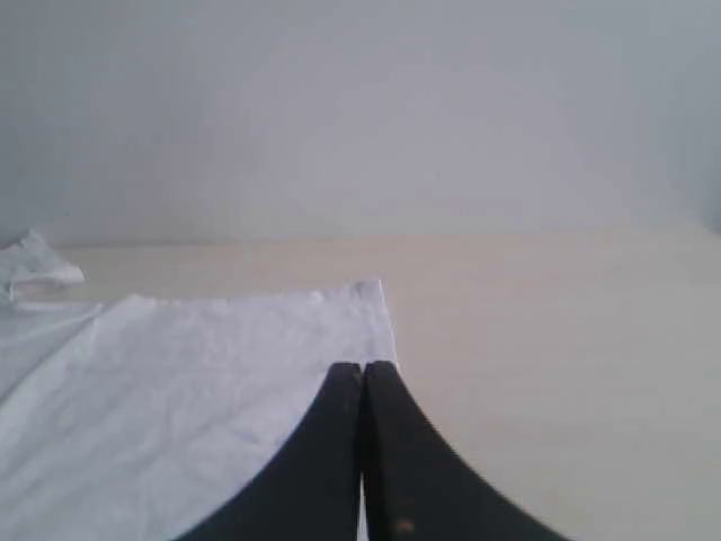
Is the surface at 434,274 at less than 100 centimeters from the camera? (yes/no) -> yes
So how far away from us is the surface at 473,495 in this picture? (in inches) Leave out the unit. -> 2.8
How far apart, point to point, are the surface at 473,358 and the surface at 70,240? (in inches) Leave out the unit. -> 19.3
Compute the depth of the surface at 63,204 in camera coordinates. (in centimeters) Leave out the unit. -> 64.2
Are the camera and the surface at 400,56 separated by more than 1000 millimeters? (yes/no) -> no
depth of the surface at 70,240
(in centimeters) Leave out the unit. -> 66.5
